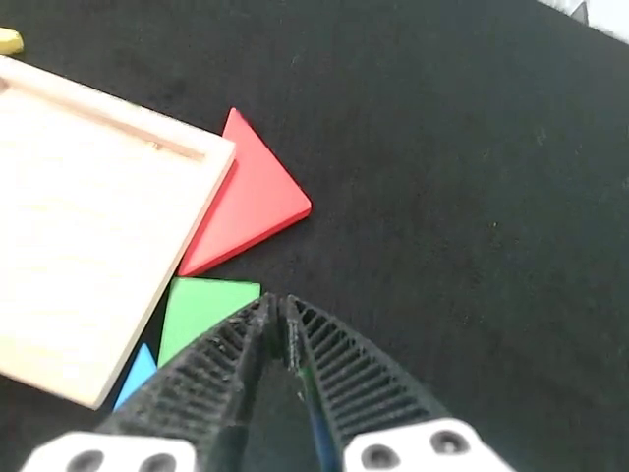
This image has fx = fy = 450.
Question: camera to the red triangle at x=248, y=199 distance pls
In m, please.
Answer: 0.201 meters

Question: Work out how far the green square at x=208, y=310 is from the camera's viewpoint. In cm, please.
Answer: 17.5 centimeters

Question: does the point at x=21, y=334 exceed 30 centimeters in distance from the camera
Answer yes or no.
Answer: No

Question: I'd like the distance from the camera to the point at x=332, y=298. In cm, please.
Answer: 19.2 centimeters

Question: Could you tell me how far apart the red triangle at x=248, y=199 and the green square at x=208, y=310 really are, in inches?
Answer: 2.1 inches

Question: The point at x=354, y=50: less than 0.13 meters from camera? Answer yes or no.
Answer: No

